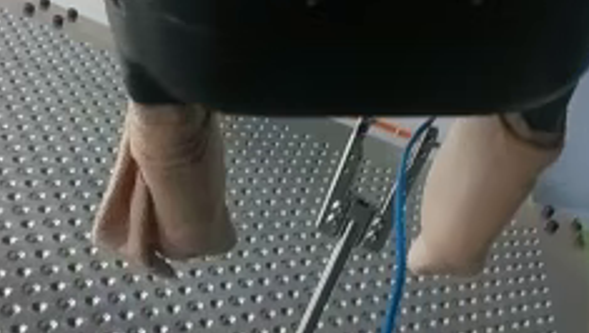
(1) Guess how far the clip seen at (359, 201) is from the lens.
Solution: 13.3 inches
(2) Depth of point (307, 289) from the viewer?
Solution: 19.1 inches
(3) How far would I have to move to get from the clip seen at (359, 201) to point (555, 204) in a straight line?
Solution: 19.5 inches
(4) am i right that point (73, 88) is further from camera than point (444, 301)
(yes/no)
Solution: yes
(5) How far do you reckon point (444, 301) is from point (307, 289)?
Solution: 4.1 inches
(6) depth from camera for point (555, 204)
Solution: 30.4 inches
(7) Could you estimate how far point (297, 246) is from the camera?
Solution: 20.5 inches
(8) camera to point (367, 234) distance pls
Solution: 13.4 inches
